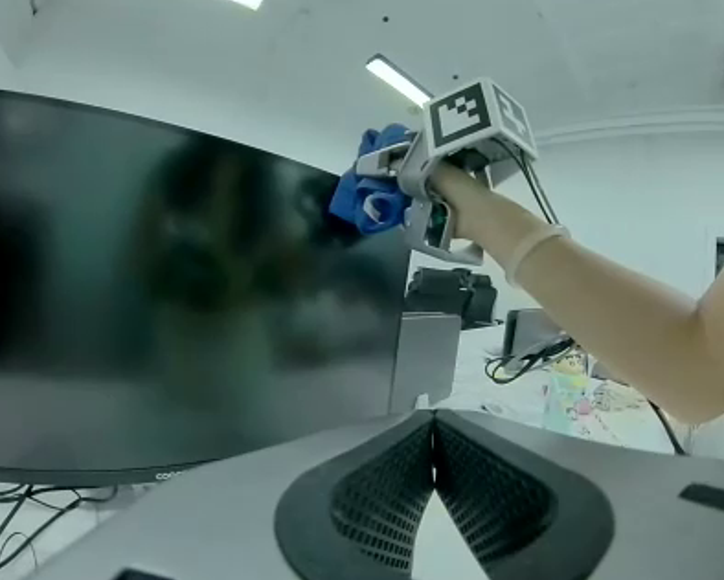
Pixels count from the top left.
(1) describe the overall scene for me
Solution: A large dark monitor fills the left side of a white-walled room with ceiling lights. An arm reaches in from the right, with a hand in a gripper device that carries a black-and-white marker cube and holds a blue cloth near the screen's edge. The camera's own black gripper fingers are at the bottom, and there are cables and clutter on the white surface behind.
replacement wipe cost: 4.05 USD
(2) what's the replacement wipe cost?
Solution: 4.05 USD
(3) How much more depth does the spot at pixel (394,114) have than the spot at pixel (618,208), in cm? Leave out the unit.
Solution: 137.2
(4) Guess how far the spot at pixel (223,344) is from the lens. In cm, please. Leave out the unit.
Solution: 28.5
(5) what is distance between the cloth at (372,195) and the spot at pixel (432,186)
In cm, please. Leave out the unit.
Solution: 7.3
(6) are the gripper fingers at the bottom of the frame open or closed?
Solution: closed, tips touching
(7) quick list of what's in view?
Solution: A monitor, a blue cloth, an arm with a marker-topped gripper device, black gripper fingers, cables, a ceiling light and some desk clutter.
(8) What's the distance from my viewpoint to the cloth at (372,195), in cm? Leave out the unit.
Solution: 29.8
